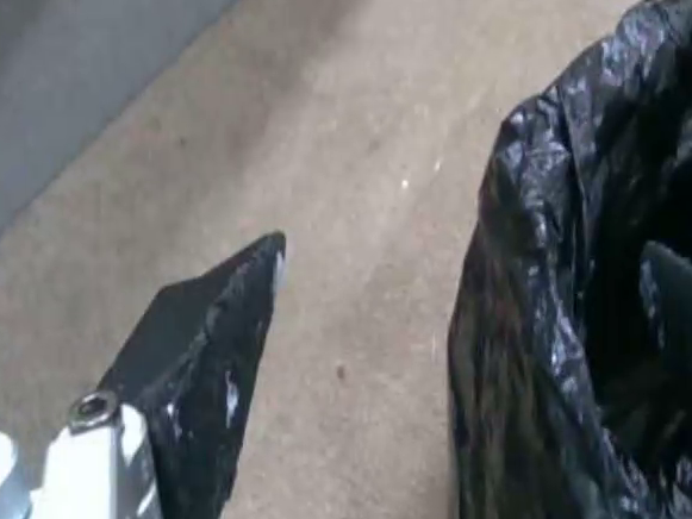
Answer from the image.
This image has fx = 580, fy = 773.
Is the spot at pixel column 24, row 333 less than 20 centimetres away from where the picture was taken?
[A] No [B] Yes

A

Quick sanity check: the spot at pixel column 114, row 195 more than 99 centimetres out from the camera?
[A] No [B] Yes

A

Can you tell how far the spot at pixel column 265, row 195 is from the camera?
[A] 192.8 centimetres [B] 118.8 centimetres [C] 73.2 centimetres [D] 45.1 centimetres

D

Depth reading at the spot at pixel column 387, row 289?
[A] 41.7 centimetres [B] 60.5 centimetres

A

